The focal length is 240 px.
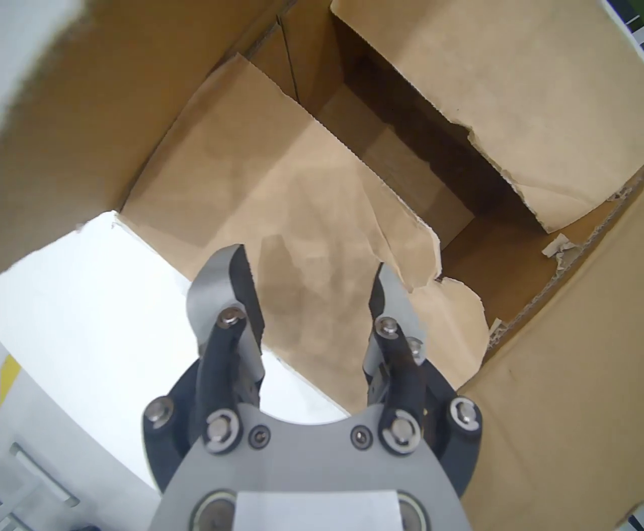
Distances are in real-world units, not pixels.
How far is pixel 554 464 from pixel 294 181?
0.755 feet

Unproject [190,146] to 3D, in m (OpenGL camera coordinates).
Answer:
(-0.070, 0.070, -0.135)

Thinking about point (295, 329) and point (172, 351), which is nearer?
point (295, 329)

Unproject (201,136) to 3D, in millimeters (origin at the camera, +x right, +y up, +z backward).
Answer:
(-64, 75, -134)

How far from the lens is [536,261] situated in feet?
0.54

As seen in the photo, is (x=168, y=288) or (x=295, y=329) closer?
(x=295, y=329)

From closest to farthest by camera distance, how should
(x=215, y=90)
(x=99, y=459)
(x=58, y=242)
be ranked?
(x=215, y=90)
(x=58, y=242)
(x=99, y=459)

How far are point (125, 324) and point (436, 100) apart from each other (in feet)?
1.44

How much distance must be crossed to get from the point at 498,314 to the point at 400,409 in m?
0.15

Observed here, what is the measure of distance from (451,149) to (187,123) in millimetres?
278

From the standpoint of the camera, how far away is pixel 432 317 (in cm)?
13.3

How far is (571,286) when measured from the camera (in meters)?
0.14

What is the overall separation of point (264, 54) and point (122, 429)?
524 mm

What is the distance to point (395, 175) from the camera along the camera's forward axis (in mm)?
283

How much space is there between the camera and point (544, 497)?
126 millimetres

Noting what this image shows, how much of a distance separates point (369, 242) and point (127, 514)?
194.3 centimetres

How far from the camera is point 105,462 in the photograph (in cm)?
108.9

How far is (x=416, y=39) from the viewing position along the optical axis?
14.5cm

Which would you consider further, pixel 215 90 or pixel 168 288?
pixel 168 288

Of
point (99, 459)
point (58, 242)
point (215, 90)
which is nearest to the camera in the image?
point (215, 90)

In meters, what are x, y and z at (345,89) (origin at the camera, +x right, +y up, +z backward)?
(0.038, 0.208, -0.272)

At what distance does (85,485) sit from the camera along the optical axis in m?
1.11

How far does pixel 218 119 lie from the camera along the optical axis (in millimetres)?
132
